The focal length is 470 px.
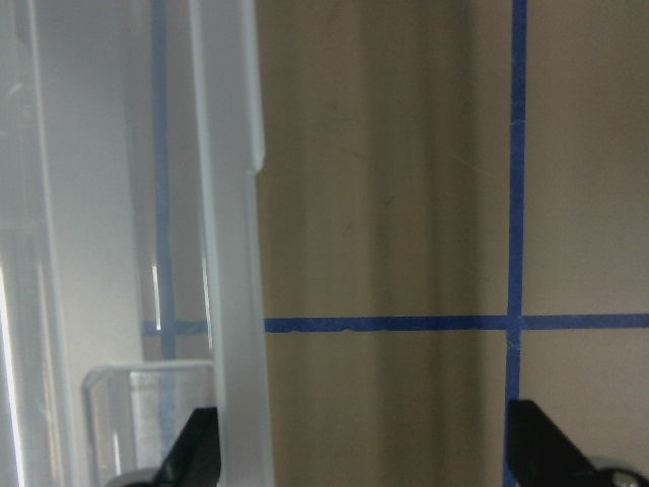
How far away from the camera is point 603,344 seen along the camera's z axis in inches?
13.00

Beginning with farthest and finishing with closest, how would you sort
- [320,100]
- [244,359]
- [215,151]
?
[320,100] → [215,151] → [244,359]

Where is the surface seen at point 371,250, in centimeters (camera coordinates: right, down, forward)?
(3.1, 0.4, 32.0)

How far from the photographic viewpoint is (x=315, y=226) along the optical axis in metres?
0.318

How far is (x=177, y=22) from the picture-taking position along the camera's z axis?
30.5 centimetres

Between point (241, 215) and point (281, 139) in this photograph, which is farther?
point (281, 139)

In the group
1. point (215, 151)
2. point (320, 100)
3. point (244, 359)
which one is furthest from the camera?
point (320, 100)

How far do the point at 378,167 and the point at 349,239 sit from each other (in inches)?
2.06

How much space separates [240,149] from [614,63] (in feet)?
0.842

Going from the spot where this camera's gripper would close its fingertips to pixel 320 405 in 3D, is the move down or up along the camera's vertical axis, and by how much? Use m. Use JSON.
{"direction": "down", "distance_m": 0.054}

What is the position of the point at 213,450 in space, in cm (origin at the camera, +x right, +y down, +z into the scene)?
(-3.3, 6.0, 13.7)

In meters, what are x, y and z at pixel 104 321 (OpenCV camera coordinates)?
(-0.146, 0.051, 0.311)

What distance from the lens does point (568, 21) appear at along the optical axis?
1.029ft

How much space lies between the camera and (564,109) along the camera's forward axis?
0.318 meters

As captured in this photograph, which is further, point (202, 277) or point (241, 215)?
point (202, 277)

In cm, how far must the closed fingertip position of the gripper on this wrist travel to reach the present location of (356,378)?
17.0

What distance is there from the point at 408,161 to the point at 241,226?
158 mm

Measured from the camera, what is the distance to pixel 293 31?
30.9cm

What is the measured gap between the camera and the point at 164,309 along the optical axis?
0.317m

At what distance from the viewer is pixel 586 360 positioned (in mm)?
331

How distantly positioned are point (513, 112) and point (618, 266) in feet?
0.425

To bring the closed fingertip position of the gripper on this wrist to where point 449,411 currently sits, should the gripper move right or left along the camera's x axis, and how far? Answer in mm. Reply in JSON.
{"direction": "right", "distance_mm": 74}

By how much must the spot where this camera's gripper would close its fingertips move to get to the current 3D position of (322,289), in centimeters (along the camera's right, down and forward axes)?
(-1.4, -2.6, 16.1)

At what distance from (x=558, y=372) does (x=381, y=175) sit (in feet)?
0.611

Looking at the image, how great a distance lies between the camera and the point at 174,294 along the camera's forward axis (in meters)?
0.317

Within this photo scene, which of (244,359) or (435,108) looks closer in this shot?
(244,359)

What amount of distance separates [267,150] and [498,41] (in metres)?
0.170
